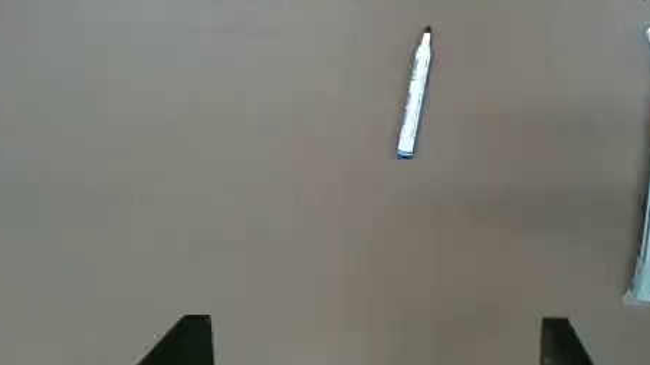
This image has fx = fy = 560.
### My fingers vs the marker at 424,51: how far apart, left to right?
17 mm to the right

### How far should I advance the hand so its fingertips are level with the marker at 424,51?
Around 426 mm

